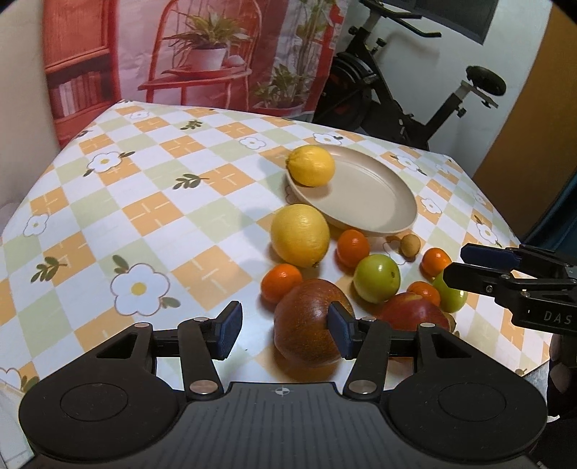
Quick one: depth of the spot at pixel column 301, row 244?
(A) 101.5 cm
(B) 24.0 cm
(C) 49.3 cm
B
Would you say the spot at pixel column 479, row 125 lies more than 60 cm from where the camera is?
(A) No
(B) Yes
B
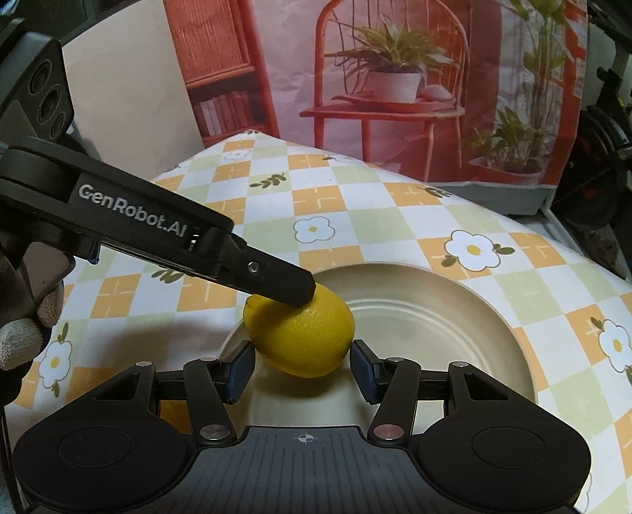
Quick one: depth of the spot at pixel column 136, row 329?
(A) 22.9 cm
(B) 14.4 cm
A
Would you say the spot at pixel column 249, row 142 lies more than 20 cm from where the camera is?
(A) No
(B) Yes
B
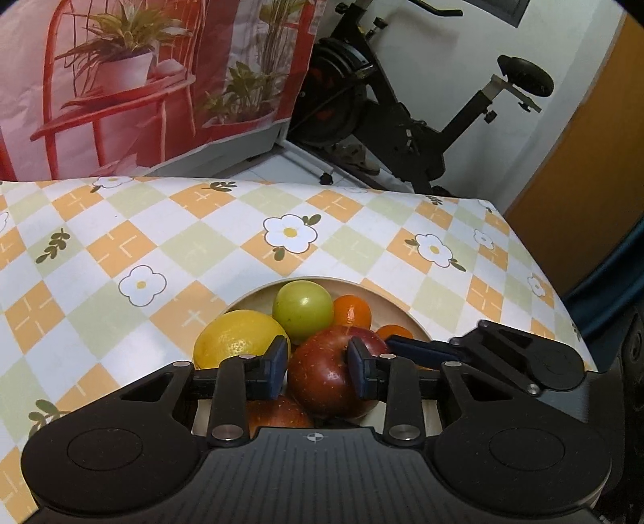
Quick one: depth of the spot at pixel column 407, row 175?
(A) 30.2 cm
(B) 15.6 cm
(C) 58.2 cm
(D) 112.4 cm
D
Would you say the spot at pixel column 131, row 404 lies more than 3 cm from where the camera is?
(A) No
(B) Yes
B
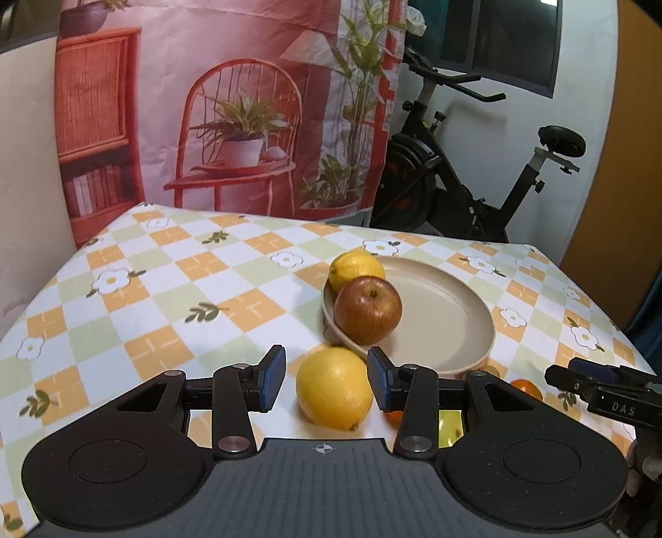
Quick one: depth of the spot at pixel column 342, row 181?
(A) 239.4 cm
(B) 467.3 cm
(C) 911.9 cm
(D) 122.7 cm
D
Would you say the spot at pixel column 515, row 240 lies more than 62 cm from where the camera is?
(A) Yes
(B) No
A
